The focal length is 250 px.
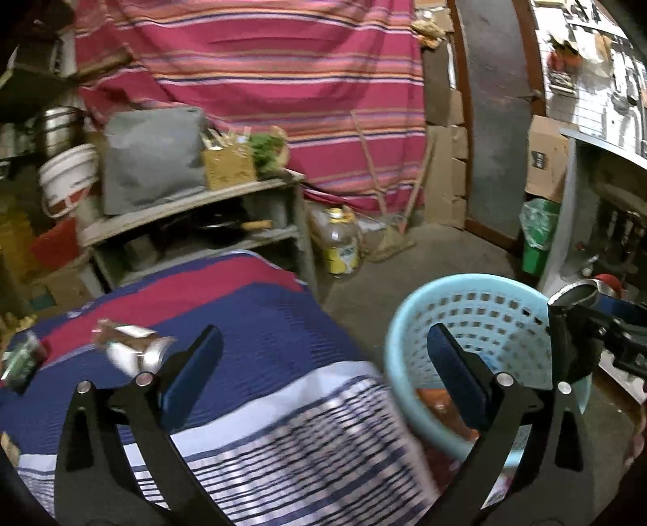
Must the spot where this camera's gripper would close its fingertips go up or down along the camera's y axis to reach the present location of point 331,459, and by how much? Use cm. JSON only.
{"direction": "down", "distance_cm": 10.8}

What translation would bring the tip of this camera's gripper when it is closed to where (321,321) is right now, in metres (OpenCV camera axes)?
(-0.002, 0.041, 0.163)

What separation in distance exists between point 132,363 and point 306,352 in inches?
7.19

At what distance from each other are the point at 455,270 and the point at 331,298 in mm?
661

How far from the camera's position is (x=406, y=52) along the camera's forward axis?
1060 mm

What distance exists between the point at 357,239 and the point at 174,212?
824 mm

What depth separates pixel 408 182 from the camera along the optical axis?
1.47m

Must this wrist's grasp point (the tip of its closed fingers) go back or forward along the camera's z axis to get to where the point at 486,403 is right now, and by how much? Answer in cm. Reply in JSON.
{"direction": "back", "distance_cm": 7.4}

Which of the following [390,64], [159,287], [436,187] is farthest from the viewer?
[436,187]

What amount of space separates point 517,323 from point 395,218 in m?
1.28

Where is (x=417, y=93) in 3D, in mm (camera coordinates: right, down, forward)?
(576, -1011, 1219)

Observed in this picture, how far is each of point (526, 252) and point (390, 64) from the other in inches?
48.37

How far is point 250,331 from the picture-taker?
262mm

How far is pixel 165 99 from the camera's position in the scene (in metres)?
0.74

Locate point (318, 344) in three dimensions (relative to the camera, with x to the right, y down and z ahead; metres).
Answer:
(-0.005, 0.086, 0.240)

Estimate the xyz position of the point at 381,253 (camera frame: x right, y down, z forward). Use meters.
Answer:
(0.310, -0.027, 1.335)

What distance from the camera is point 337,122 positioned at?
1173 millimetres

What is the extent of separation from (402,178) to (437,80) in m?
0.75

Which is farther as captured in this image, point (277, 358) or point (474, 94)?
point (474, 94)

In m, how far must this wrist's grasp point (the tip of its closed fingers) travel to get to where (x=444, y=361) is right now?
0.07

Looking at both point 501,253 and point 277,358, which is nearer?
point 277,358

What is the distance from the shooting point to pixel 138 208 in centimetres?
70.2

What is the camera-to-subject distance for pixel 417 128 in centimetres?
132.4

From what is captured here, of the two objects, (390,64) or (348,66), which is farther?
(390,64)

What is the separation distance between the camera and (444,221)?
161.2 centimetres

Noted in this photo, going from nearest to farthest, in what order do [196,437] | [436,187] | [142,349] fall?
[196,437] < [142,349] < [436,187]

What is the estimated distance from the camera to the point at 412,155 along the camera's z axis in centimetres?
140.1
